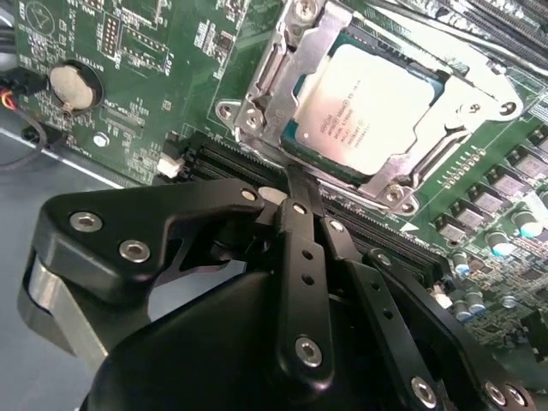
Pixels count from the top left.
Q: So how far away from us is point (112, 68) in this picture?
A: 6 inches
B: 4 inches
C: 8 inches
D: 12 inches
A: A
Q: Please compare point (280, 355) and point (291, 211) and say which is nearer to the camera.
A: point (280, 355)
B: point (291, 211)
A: A
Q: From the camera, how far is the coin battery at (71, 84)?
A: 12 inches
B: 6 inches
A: B
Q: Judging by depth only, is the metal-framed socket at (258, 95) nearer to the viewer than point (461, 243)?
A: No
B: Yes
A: B
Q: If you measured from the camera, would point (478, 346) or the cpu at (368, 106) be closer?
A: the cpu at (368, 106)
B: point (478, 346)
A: B
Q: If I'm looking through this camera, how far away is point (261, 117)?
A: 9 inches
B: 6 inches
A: B
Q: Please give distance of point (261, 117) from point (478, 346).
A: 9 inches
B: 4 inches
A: B
